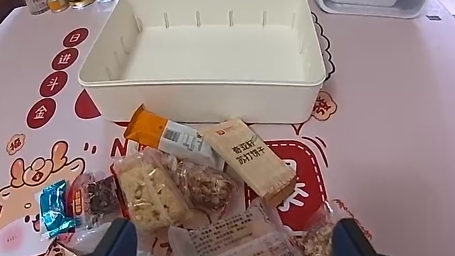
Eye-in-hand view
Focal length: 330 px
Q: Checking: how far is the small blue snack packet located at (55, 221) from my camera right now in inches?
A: 13.4
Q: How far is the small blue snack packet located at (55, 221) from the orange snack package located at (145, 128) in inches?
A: 6.3
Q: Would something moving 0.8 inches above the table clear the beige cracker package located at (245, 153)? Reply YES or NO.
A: NO
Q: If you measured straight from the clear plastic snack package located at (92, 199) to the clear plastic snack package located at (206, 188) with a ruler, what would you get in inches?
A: 5.5
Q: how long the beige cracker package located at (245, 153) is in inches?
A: 4.8
